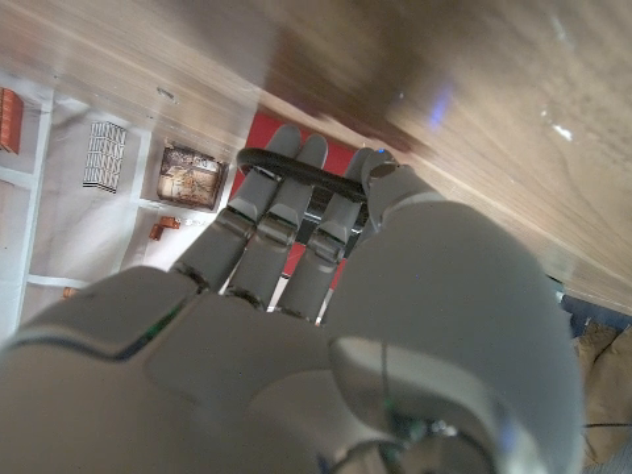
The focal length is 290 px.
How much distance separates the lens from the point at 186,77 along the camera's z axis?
0.182 metres

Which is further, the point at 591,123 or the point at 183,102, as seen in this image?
the point at 183,102

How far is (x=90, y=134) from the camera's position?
0.623 meters

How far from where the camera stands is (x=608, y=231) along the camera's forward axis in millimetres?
168

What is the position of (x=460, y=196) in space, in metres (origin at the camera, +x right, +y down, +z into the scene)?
(0.105, -0.027, 0.216)

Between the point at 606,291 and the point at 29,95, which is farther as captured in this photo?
the point at 29,95

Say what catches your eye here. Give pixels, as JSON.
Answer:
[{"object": "black handle", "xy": [266, 157]}]

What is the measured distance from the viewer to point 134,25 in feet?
0.453

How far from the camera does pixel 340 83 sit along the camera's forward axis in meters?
0.119

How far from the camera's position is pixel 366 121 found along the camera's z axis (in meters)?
0.145

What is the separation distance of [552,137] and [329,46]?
0.079 m

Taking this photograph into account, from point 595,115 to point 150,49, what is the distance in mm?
194

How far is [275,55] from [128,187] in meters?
0.687

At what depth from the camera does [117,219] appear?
66.8cm

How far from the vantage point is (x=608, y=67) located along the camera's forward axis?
0.218 feet

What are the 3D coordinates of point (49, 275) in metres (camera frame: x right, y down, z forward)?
(-0.598, 0.081, 0.643)

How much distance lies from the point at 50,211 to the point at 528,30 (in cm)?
83.5

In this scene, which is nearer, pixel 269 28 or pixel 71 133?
pixel 269 28
